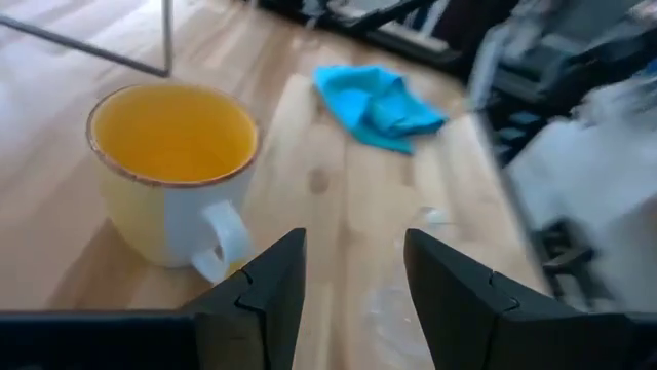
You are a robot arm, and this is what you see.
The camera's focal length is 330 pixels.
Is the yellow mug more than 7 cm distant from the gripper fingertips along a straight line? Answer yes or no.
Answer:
Yes.
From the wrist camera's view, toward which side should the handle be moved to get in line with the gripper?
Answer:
right
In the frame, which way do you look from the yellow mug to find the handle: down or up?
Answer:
down
